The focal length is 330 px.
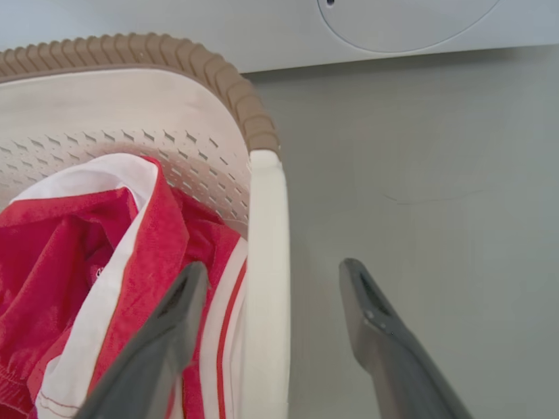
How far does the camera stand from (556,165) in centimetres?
24.1

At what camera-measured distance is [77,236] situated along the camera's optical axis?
200 millimetres

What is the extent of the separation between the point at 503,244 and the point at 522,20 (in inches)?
5.73

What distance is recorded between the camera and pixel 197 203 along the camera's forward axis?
209 mm

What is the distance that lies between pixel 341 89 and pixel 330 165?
7.0 centimetres

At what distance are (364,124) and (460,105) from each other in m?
0.074

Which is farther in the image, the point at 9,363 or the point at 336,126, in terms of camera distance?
the point at 336,126

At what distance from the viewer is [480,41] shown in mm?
227

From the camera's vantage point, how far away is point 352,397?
22.7cm

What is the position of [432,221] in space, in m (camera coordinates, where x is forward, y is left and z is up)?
(0.247, -0.112, -0.009)

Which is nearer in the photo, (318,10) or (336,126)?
(318,10)

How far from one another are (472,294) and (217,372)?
178 millimetres

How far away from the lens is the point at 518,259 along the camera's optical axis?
0.231 meters

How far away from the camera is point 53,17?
20.8cm

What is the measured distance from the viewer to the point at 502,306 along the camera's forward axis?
22.5 centimetres

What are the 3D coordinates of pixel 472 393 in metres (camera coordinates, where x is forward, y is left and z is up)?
(0.215, -0.125, -0.120)

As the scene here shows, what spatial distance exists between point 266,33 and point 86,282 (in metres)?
0.204

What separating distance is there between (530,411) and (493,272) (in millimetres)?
88

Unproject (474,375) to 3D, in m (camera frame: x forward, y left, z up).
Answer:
(0.218, -0.128, -0.109)

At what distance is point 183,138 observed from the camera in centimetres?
16.9
